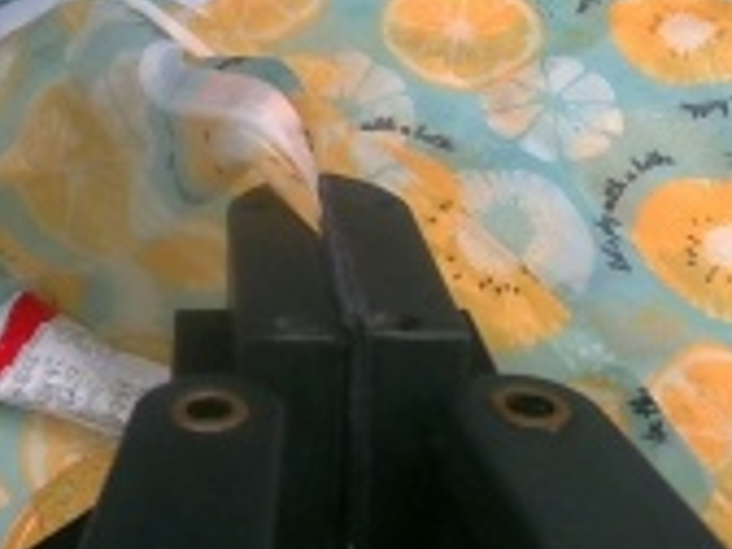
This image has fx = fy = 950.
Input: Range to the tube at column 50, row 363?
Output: 230 mm
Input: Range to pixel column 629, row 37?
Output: 314 mm
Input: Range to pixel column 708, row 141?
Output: 292 mm
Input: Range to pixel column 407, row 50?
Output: 310 mm
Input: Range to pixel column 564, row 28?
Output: 315 mm
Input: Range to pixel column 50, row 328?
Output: 236 mm
